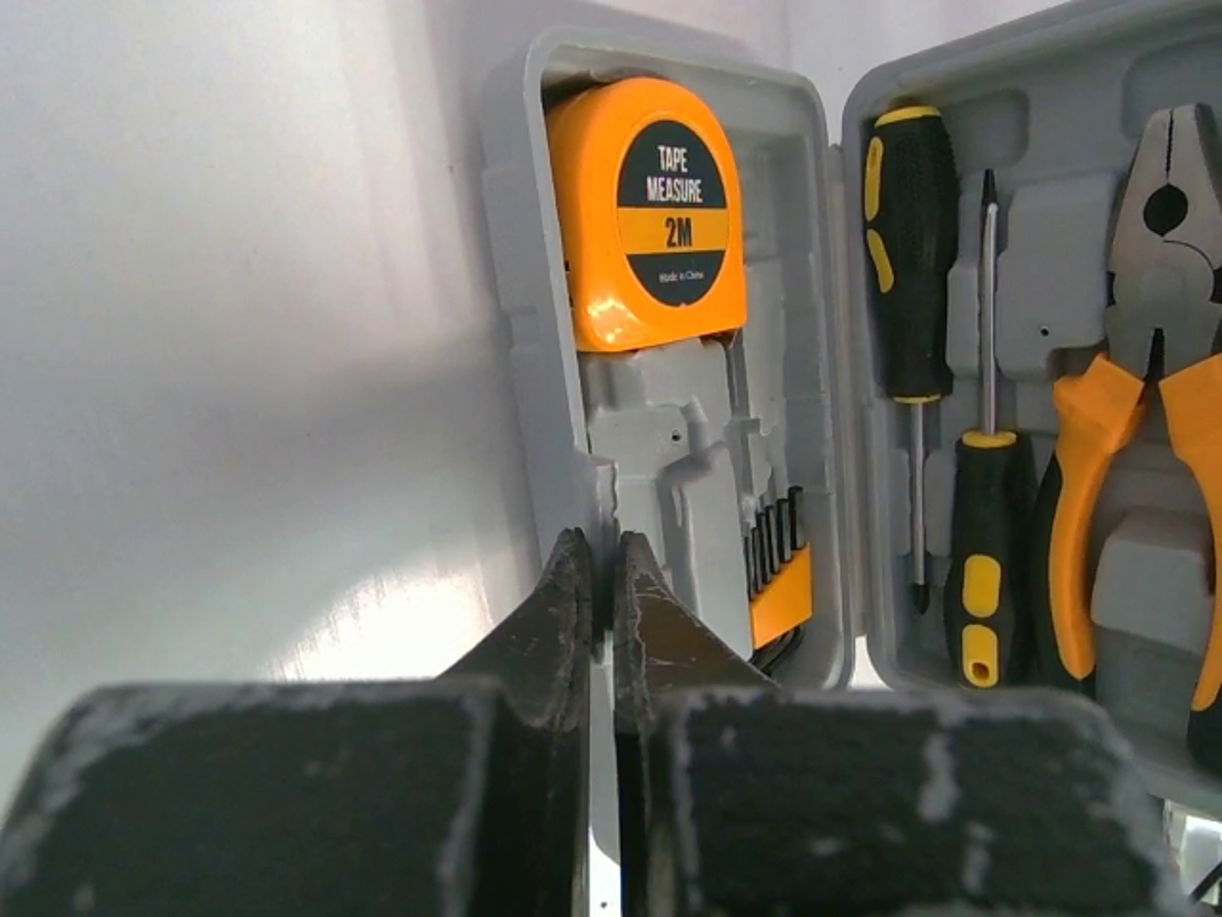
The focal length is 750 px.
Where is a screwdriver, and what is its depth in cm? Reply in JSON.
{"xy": [909, 157], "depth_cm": 19.9}
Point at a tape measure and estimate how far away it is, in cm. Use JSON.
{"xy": [642, 161], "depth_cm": 15.4}
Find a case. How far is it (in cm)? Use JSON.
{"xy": [1045, 96], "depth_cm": 18.2}
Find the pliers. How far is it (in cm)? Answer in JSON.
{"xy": [1165, 258], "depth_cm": 16.7}
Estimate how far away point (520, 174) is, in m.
0.138
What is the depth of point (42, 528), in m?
0.109
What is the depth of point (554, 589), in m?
0.111
